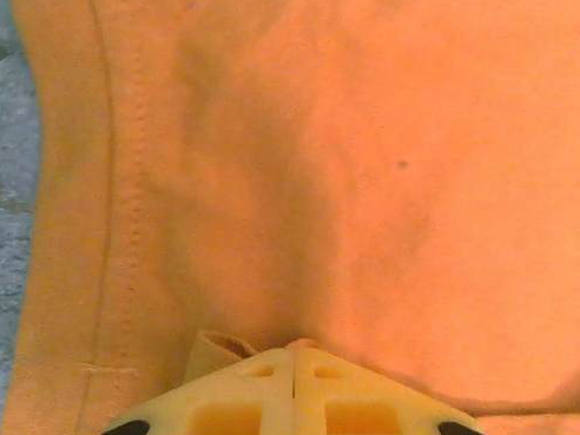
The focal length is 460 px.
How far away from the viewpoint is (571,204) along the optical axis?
0.119 metres

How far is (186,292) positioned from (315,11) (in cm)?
7.2

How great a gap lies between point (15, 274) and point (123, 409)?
39mm

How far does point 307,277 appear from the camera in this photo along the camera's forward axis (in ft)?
0.363

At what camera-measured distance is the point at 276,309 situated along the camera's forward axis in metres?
0.110

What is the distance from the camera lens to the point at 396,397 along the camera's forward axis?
0.225 ft

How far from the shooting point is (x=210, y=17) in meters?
0.104

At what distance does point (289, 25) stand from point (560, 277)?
9.4 cm

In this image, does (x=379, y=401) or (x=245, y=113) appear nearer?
(x=379, y=401)

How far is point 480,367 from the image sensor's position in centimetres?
11.9

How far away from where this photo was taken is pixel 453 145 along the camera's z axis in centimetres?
11.4

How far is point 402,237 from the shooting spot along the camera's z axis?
0.114 metres

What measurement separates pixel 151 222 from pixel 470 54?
8.7 cm

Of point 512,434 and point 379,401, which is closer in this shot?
point 379,401

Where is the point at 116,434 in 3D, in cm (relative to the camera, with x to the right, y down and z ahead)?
(-2.3, 2.8, 6.0)

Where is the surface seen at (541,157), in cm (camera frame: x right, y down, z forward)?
(6.4, -1.5, 11.7)

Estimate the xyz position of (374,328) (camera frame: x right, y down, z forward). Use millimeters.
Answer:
(21, 27, 114)

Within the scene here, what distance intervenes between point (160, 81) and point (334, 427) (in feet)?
0.261

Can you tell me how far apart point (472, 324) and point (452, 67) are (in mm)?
64

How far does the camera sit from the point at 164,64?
0.340 feet
